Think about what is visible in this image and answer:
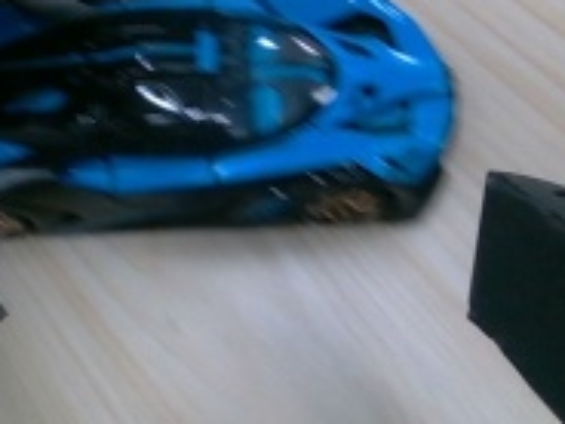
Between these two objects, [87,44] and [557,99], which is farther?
[557,99]

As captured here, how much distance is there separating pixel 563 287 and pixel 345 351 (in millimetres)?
83

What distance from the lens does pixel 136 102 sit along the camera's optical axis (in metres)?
0.155

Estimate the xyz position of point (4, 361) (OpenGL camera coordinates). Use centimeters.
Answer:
(-6.9, -3.7, -16.0)

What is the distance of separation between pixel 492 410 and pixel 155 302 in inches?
3.18

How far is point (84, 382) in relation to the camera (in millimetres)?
159

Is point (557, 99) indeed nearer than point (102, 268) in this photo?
No

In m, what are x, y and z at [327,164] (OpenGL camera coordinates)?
(0.010, 0.011, -0.159)

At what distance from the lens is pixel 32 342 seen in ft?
0.533

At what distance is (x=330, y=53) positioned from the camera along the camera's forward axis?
0.173m

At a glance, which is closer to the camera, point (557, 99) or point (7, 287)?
point (7, 287)

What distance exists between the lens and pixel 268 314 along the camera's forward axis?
167 mm

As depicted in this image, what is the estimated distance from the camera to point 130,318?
0.542ft

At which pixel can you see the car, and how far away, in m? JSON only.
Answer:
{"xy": [173, 102], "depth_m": 0.156}

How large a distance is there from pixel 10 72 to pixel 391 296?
11.1 centimetres

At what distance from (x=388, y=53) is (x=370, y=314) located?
67 millimetres

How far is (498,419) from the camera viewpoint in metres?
0.158

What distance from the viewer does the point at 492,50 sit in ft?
0.658
